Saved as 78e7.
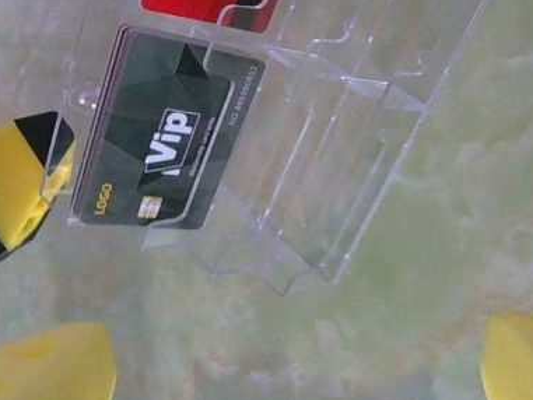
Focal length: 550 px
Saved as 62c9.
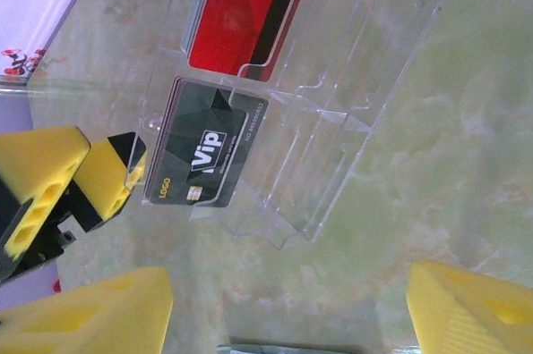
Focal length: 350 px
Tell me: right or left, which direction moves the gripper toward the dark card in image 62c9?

left

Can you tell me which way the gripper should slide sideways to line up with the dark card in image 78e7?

left

